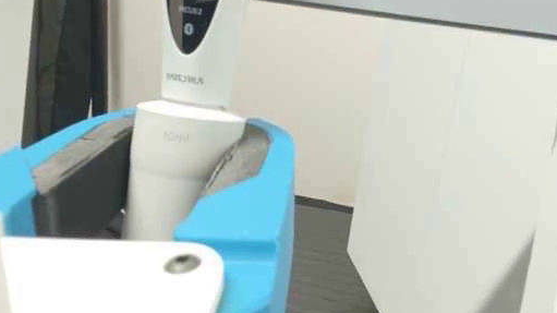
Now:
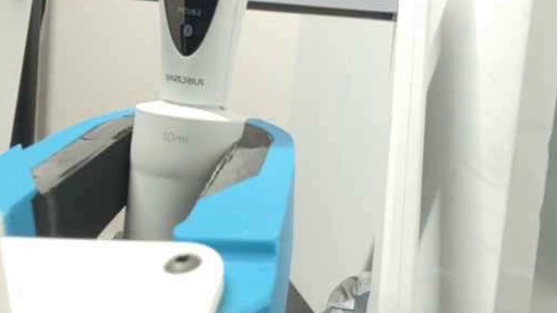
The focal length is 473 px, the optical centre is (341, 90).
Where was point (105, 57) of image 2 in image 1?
out of view
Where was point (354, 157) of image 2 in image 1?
[463, 182]
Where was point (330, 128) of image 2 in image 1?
[429, 128]
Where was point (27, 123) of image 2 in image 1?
[104, 50]
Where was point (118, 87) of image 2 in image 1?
hidden
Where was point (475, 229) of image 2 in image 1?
out of view
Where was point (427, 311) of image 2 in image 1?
out of view
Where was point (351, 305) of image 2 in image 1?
out of view
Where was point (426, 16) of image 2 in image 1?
out of view
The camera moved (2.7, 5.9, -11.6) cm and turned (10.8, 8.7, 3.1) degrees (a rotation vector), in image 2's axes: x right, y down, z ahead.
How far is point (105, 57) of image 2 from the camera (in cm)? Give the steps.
Match in image 1: out of view, so can't triangulate
Depth ≈ 108.6 cm
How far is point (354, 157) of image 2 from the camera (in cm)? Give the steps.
Match in image 1: (463, 182)
Lens distortion: small
With the camera's turn undone = (463, 182) rotated by (-10.8, -8.7, -3.1) degrees = (400, 270)
Parallax in y = 270 - 157 = 113 px
Pixels from centre = 270 - 90 = 180 px
Depth = (focal length · move down - pixels from centre · move ahead) / parallax = (473 · 5.9 - 180 · (-11.6)) / 113 = (2790.7 - (-2088)) / 113 = 4878.7 / 113 = 43.2 cm
